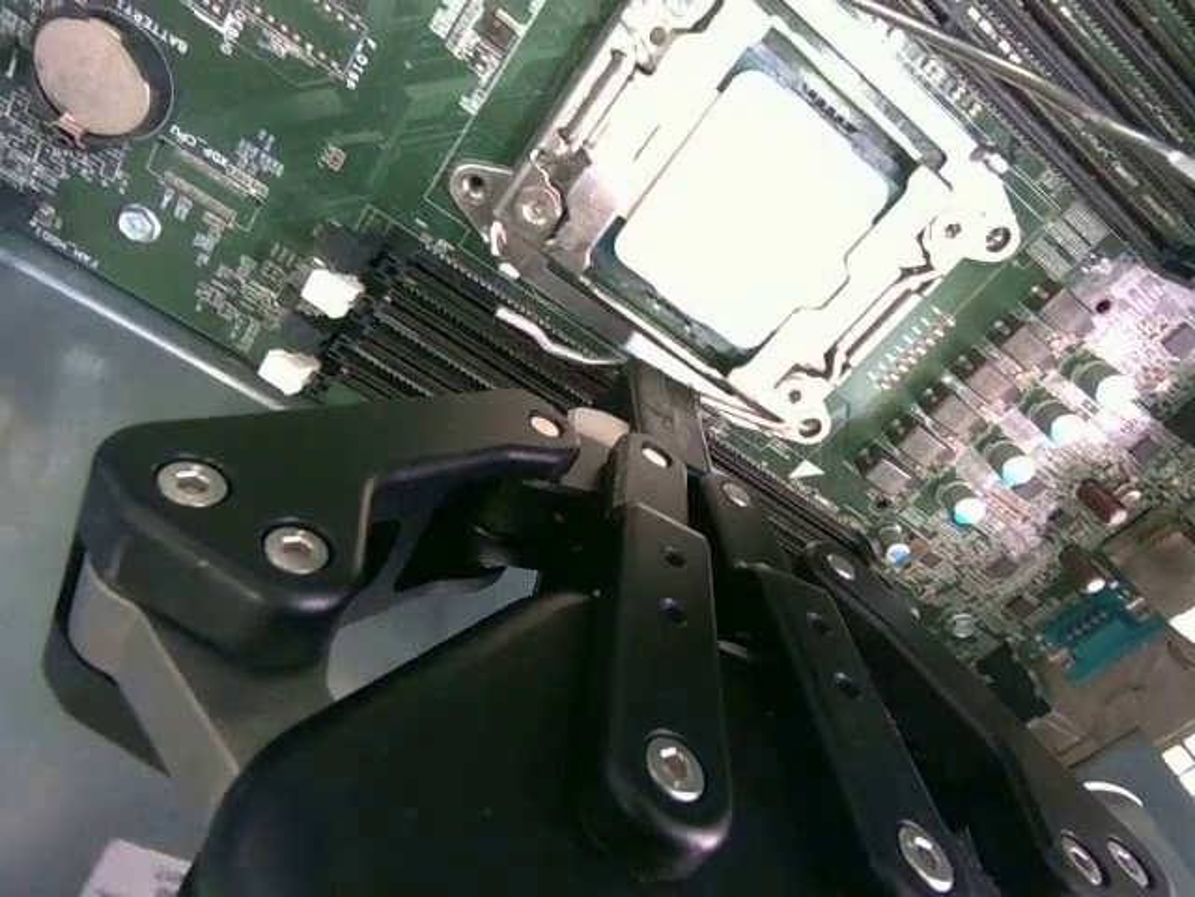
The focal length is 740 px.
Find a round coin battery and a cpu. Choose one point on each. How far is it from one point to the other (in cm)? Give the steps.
Round coin battery: pixel (86, 64), depth ≈ 13.2 cm
Cpu: pixel (757, 208), depth ≈ 14.5 cm
Gap in the image plane ≈ 12.6 cm
Depth gap = 14.5 - 13.2 = 1.3 cm
Distance = √(gap in the image plane² + depth gap²) = √(12.6² + 1.3²) = 12.7 cm
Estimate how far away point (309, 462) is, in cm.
8.2
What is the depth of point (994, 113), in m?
0.143
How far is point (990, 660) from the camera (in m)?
0.219
